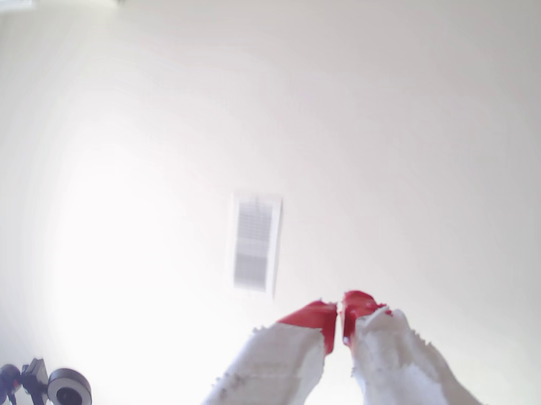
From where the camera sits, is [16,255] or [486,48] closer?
[486,48]

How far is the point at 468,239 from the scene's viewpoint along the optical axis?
23.15 inches

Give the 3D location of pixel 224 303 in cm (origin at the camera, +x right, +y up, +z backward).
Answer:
(-6.6, -14.3, -64.3)

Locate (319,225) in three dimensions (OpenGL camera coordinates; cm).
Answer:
(6.5, -3.1, -61.3)

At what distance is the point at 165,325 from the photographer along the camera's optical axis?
661 millimetres

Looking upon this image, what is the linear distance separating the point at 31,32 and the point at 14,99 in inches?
4.75

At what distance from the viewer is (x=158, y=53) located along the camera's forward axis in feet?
1.991

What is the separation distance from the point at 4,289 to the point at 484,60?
2.878 feet

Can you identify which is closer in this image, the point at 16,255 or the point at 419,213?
the point at 419,213

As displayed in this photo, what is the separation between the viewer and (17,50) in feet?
2.091

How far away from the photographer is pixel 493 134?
0.566 meters

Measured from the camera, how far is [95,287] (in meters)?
0.668

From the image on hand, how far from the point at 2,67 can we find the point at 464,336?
0.884m

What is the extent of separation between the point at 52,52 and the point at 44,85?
0.183 feet

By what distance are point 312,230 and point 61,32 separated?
1.664 ft

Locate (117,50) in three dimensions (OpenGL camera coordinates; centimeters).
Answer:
(-22.9, 22.6, -61.3)

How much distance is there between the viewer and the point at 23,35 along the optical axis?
0.633 meters

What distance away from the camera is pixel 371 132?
58.8 cm

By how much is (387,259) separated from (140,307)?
36.8 centimetres

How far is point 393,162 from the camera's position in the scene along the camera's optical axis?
23.21 inches
